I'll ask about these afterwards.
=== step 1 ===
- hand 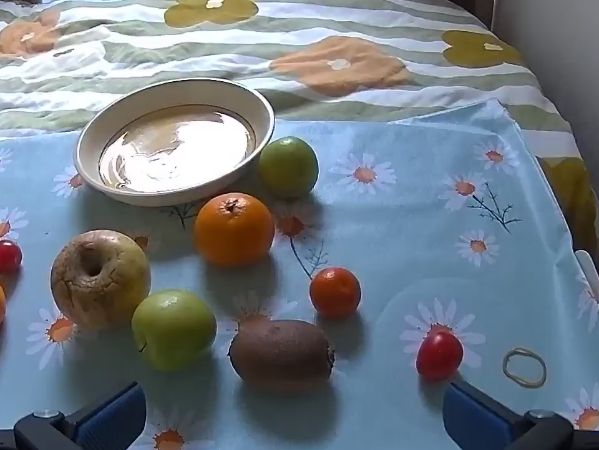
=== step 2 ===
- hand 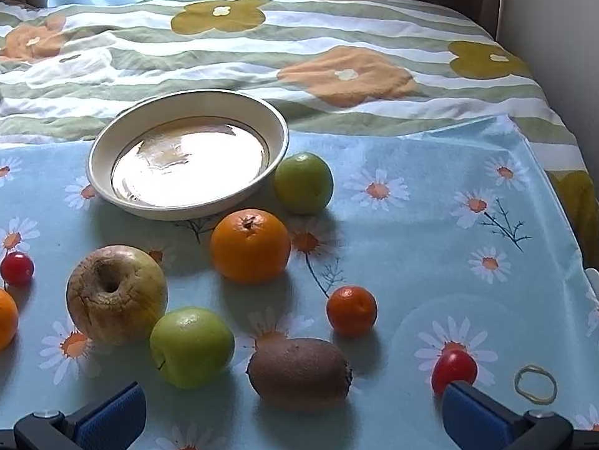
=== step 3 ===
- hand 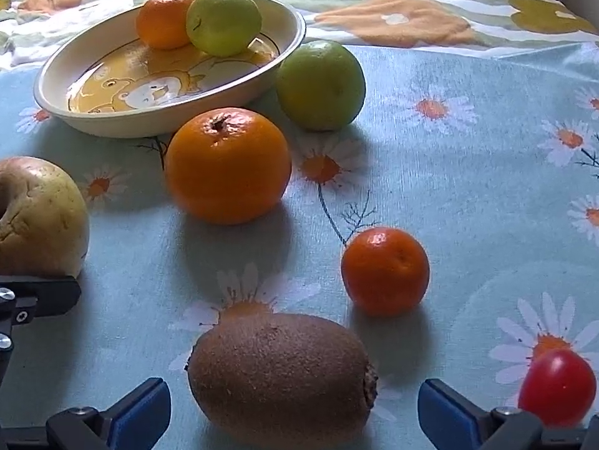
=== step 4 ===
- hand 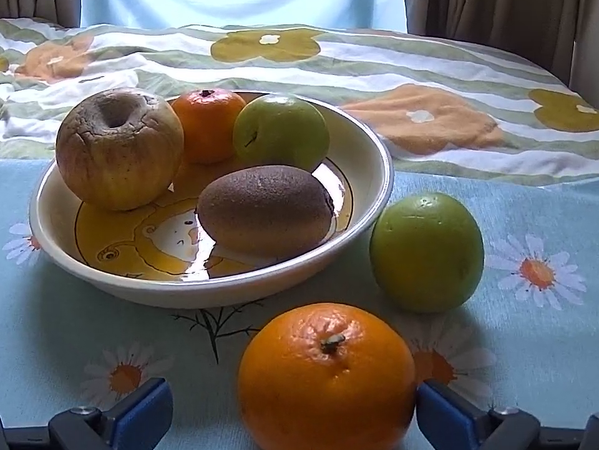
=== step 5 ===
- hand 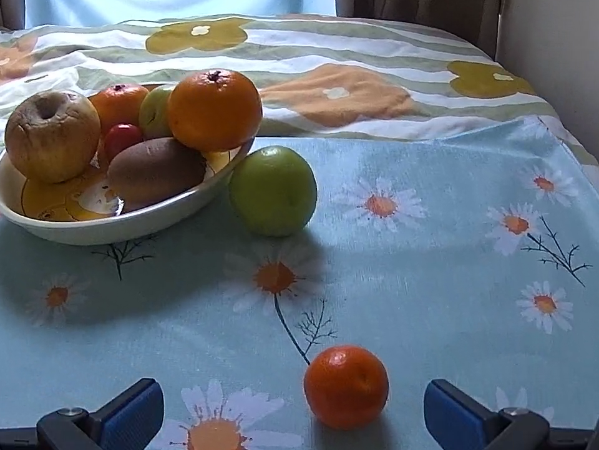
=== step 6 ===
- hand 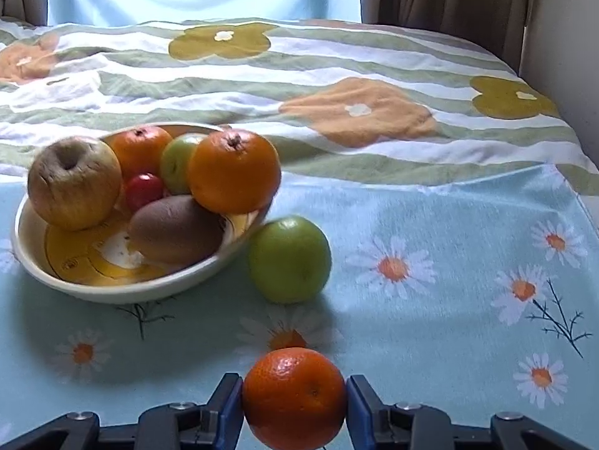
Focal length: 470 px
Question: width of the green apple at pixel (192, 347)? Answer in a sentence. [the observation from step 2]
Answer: From the image, the width of the green apple at pixel (192, 347) is estimated at 54 millimetres.

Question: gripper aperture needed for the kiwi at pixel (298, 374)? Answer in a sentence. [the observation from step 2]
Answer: Measured across, the kiwi at pixel (298, 374) comes to 46 millimetres.

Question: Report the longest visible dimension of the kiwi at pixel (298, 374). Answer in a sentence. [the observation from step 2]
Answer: Taking its longest dimension, the kiwi at pixel (298, 374) measures about 67 millimetres.

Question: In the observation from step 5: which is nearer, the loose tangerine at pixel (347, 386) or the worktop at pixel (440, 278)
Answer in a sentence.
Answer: From the camera's viewpoint, the closer of the loose tangerine at pixel (347, 386) and the worktop at pixel (440, 278) is the loose tangerine.

